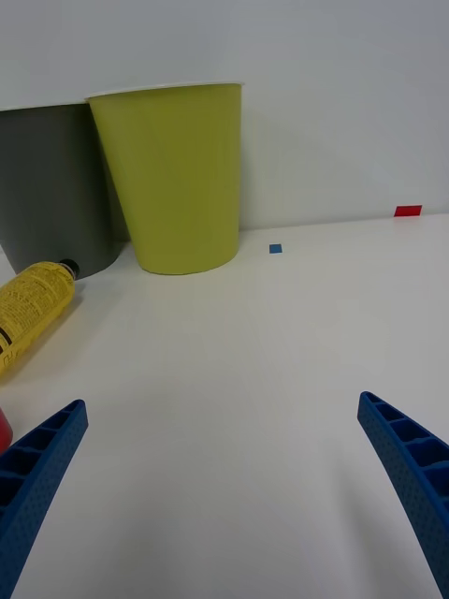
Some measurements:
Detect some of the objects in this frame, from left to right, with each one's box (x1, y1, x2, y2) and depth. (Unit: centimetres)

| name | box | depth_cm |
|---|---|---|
| yellow bottle | [0, 259, 79, 375] | 37.1 |
| dark gray bin | [0, 104, 119, 278] | 47.6 |
| yellow-green bin | [89, 83, 241, 274] | 42.7 |
| red object | [394, 205, 422, 217] | 64.2 |

